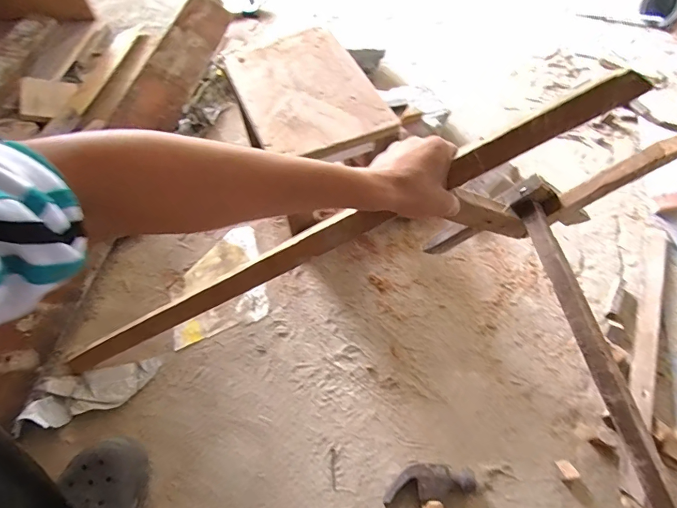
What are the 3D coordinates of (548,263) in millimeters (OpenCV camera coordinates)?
(257, 12, 480)

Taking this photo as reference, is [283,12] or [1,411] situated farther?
[283,12]

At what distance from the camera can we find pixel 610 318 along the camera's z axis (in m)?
0.681

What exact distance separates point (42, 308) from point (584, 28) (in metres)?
1.563

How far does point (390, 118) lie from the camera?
66.6 centimetres

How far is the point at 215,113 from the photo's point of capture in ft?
3.303

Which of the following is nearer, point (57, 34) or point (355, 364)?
point (355, 364)

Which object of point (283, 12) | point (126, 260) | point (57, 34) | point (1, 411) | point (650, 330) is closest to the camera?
point (1, 411)

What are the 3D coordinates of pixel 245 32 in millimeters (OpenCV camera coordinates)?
(-291, -693, 1227)

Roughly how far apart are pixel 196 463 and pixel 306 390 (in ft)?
0.631

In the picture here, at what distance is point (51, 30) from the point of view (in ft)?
3.361

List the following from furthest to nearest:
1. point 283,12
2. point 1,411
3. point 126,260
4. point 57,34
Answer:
point 283,12 > point 57,34 > point 126,260 > point 1,411

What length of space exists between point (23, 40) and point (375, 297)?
1078 mm

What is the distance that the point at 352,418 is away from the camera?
2.019 ft

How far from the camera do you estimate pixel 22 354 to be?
633 mm

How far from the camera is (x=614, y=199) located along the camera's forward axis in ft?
2.741

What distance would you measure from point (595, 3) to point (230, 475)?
1643 millimetres

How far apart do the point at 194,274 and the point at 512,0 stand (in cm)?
134.4

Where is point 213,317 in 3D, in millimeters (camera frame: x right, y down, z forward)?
(-224, 114, 706)

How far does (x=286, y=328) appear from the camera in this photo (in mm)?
699

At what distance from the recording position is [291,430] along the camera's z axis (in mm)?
607

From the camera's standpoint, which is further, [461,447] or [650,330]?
[650,330]

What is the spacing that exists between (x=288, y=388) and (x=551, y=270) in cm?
42.9
